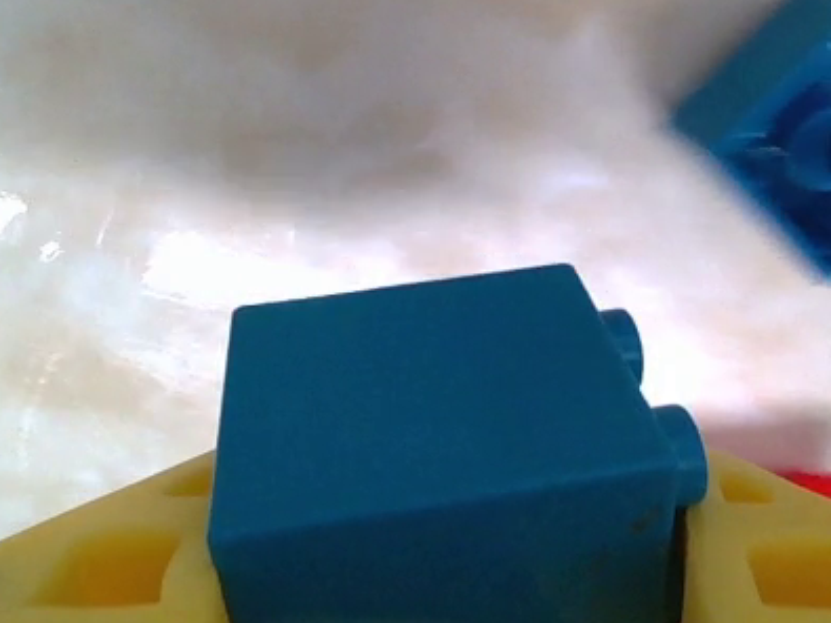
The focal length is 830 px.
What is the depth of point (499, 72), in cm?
13.0
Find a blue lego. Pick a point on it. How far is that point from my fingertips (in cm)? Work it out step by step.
Where the fingertips would meet: pixel (466, 498), depth ~ 9.4 cm
Blue lego: pixel (453, 485), depth ~ 6.7 cm
Forward = object depth - fingertip depth = 6.7 - 9.4 = -2.7 cm
Right of the fingertips ~ -0.1 cm
Down from the fingertips ~ -1.1 cm
Straight-line distance = sqrt(forward**2 + right**2 + down**2) = sqrt((-2.7)**2 + (-0.1)**2 + (-1.1)**2) = 2.9 cm
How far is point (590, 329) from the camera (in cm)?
8.1
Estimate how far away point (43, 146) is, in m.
0.124
